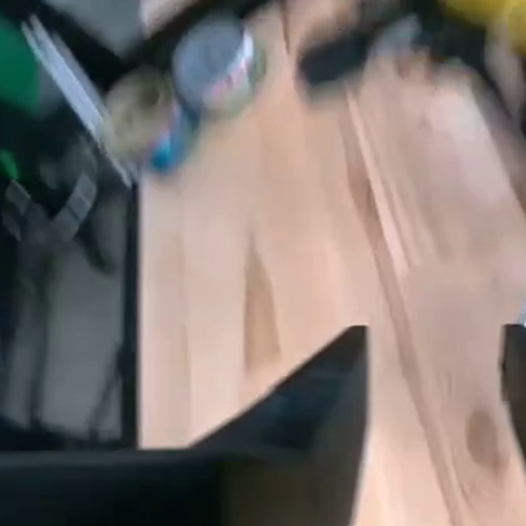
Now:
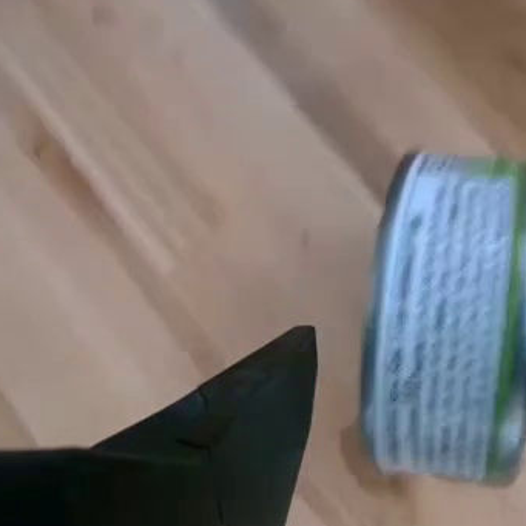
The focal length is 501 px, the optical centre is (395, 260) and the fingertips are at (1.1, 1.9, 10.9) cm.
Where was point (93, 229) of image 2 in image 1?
[368, 235]
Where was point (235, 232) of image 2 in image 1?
[454, 267]
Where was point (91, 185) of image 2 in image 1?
[377, 209]
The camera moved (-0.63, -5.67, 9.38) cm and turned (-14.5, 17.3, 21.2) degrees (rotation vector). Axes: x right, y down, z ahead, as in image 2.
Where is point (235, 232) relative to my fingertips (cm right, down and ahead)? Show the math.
Match in image 1: (454, 267)
Lens distortion: small
Without the rotation = (454, 267) rotated by (14.5, -17.3, -21.2) degrees = (278, 145)
Parallax in y = 145 - 232 = -87 px
Pixels from centre = 145 - 260 = -115 px
Depth = (focal length * move down - pixels from centre * move ahead) / parallax = (501 * (-5.67) - (-115) * 9.38) / (-87) = (-2840.67 - (-1078.7)) / (-87) = -1761.97 / (-87) = 20.3 cm
Right of the camera = (x - centre x) * depth / focal length = (235 - 395) * 20.3 / 501 = -6.5 cm
Down from the camera = (y - centre y) * depth / focal length = (232 - 260) * 20.3 / 501 = -1.1 cm
From the fingertips = (right, down, depth) - fingertips = (-6.5, -1.1, 20.3) - (1.1, 1.9, 10.9) = (-7.6, -3.0, 9.4) cm
Between the fingers? no
